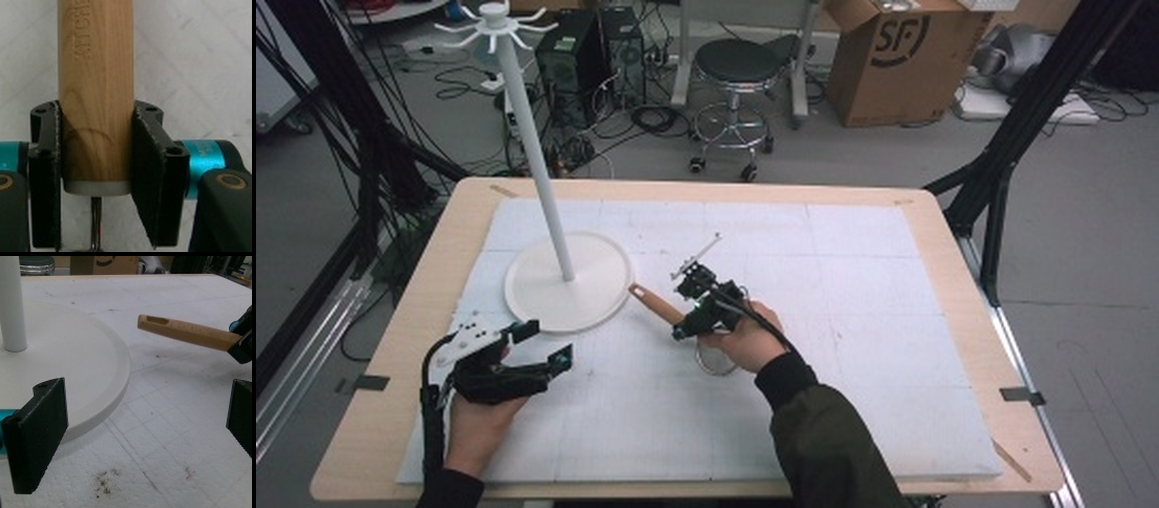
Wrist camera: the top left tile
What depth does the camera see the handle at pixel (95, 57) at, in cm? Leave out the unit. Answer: 8.2
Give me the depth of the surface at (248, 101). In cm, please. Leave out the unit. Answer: 13.2
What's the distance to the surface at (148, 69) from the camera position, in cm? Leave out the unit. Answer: 13.2
